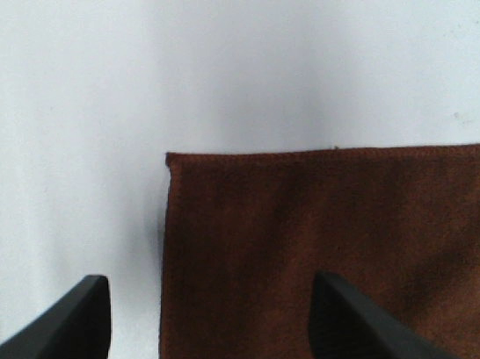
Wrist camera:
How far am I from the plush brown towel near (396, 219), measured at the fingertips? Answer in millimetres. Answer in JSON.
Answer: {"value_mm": 106}
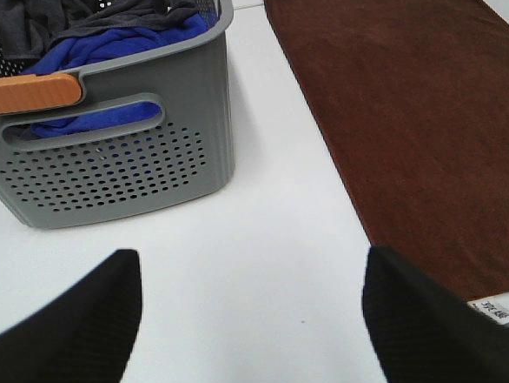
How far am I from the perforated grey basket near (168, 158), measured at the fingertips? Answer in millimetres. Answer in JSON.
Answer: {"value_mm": 282}
